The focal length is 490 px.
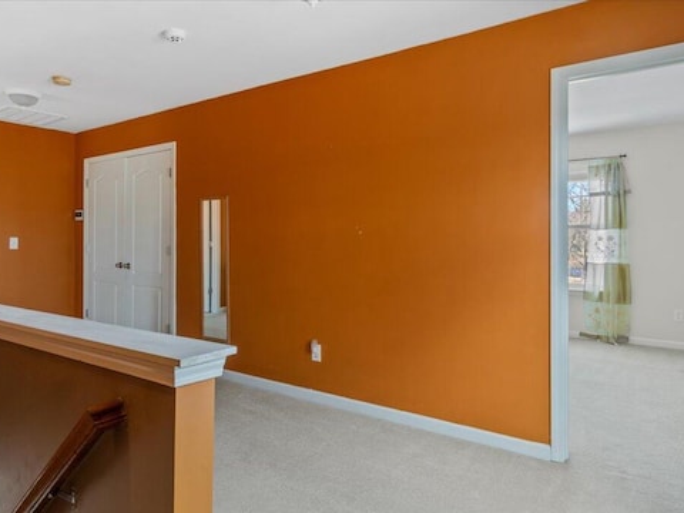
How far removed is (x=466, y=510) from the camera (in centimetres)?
220

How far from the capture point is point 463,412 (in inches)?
118

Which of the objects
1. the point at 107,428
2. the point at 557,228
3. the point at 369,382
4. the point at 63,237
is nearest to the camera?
the point at 107,428

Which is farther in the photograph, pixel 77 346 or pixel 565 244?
pixel 565 244

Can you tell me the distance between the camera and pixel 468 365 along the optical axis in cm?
297

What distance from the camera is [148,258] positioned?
473 cm

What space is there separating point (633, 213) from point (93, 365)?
592 centimetres

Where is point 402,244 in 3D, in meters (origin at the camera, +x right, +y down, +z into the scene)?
(0.38, -0.08, 3.19)

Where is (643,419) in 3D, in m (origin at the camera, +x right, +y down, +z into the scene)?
(1.97, 1.08, 3.42)

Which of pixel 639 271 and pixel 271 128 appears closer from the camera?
pixel 271 128

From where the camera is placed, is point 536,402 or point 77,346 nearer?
point 77,346

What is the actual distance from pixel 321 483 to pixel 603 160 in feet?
16.8

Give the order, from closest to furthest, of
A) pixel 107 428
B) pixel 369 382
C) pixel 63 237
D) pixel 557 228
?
pixel 107 428 < pixel 557 228 < pixel 369 382 < pixel 63 237

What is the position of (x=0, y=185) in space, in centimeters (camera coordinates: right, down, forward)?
(-350, -72, 471)

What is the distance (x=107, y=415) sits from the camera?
1.16 meters

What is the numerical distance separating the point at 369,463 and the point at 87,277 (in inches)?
162

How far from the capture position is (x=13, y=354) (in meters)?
1.58

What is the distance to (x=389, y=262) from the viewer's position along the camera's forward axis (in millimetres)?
3241

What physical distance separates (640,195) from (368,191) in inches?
152

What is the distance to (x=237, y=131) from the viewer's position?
3.99m

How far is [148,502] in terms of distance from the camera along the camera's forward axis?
1.12 m

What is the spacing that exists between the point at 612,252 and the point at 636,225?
1.22ft

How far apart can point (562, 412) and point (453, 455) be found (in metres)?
0.61
